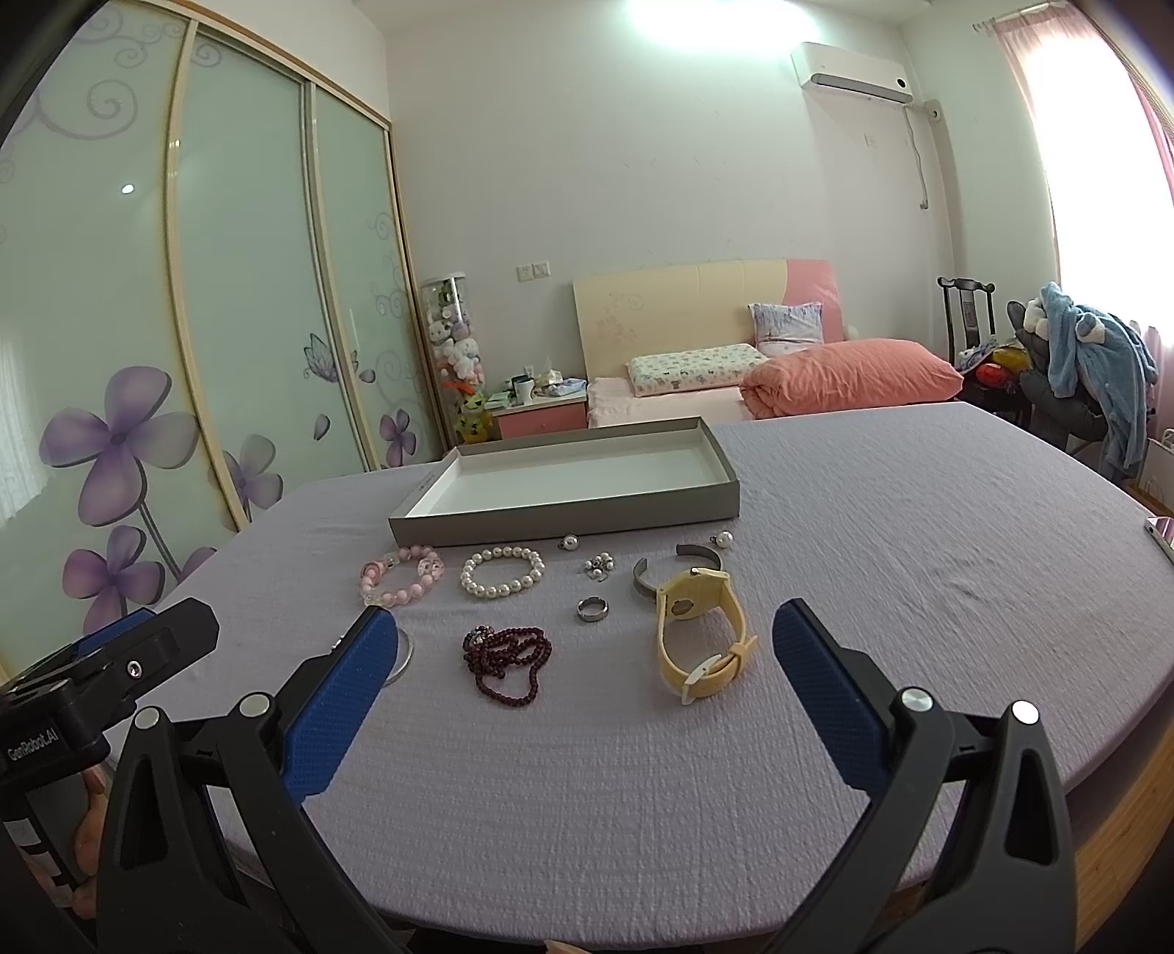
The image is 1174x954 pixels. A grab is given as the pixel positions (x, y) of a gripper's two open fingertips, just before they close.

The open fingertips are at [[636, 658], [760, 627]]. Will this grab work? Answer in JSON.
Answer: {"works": true}

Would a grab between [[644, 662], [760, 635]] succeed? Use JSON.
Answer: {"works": true}

